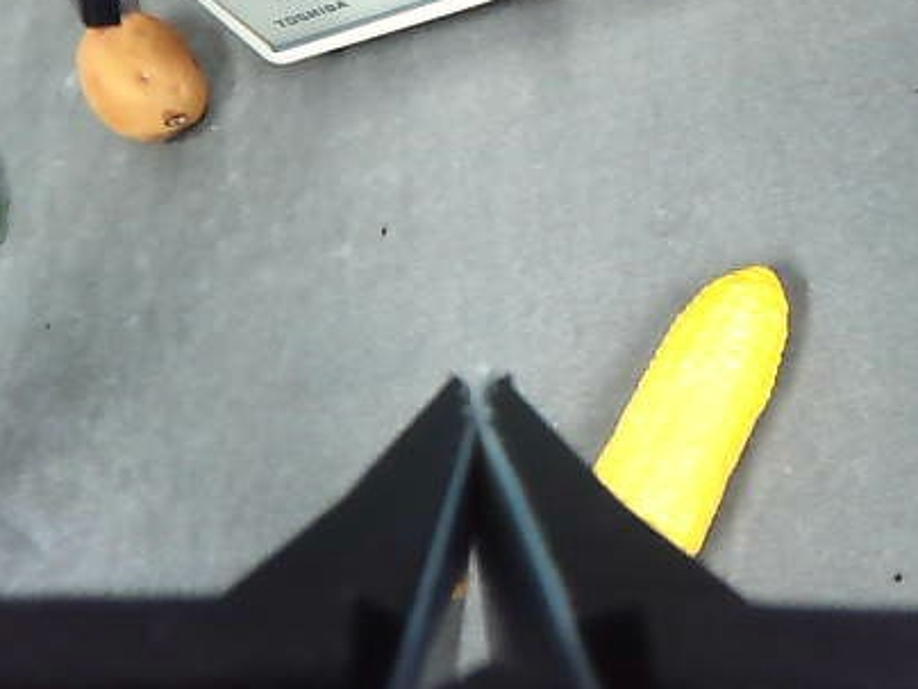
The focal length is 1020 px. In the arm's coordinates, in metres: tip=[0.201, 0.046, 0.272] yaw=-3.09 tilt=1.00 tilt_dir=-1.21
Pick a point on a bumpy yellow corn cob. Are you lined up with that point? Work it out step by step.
Bumpy yellow corn cob: pixel (666, 460)
Spot straight below the gripper: (817, 672)
Error right in the image ≈ -0.033 m
Error up in the image ≈ 0.061 m
Image right, in the arm's axes = (cos(yaw), sin(yaw)) = (cos(-3.09), sin(-3.09)) = (-0.999, -0.052)
Image up, in the arm's axes = (-sin(yaw), cos(yaw)) = (0.052, -0.999)
Move = error right × image right + error up × image up = -0.033 × (-0.999, -0.052) + 0.061 × (0.052, -0.999) = (0.036, -0.059) m
New position = tip + move = (0.201, 0.046) + (0.036, -0.059) = (0.237, -0.013) m
Length of the move = √(0.036² + (-0.059)²) = 0.069 m
Lined up (within 0.02 m)? 0.069 ≥ 0.02, so no
